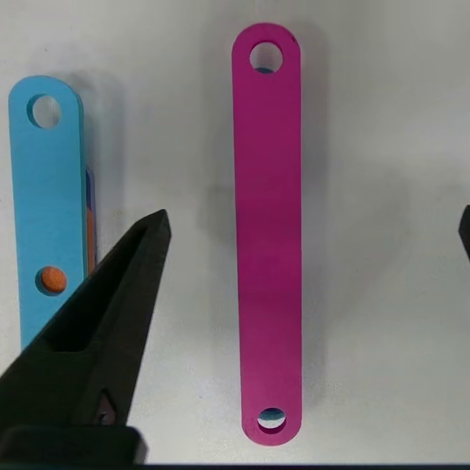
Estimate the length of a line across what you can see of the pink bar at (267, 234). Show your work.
Physical span ~ 1.9 cm
Endpoints: (237, 235), (301, 233)
Apparent span = sqrt((301 - 237)**2 + (235 - 233)**2) = 64 px
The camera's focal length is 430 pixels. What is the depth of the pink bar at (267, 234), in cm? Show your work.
Depth = focal length * physical span / apparent span = 430 * 1.9 / 64 = 12.8 cm
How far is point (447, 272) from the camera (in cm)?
14.7
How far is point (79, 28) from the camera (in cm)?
13.0
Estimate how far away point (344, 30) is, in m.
0.13
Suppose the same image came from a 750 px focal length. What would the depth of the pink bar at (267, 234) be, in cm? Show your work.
Depth = focal length * physical span / apparent span = 750 * 1.9 / 64 = 22.3 cm
